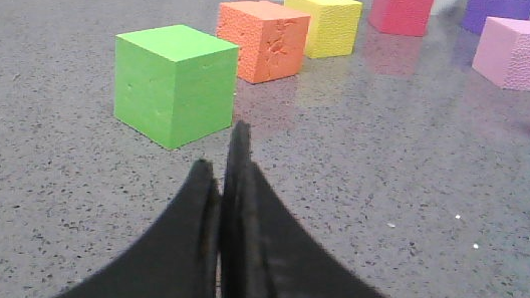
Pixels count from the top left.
Q1. Suppose a radar at the camera lens pinged once. Would the echo off the red cube at column 401, row 11 arrive after the echo off the green cube at column 175, row 76?
[a] yes [b] no
A1. [a]

Q2. To push the green cube at column 175, row 76 away from the red cube at column 401, row 11, should I put my hand on the left or right side of the green cube at column 175, row 76, as seen from the camera?
[a] right [b] left
A2. [a]

Q3. Which side of the red cube at column 401, row 11, right or left from the camera's view, is nearer to the green cube at column 175, row 76 for a hand to reach in?
[a] right [b] left
A3. [b]

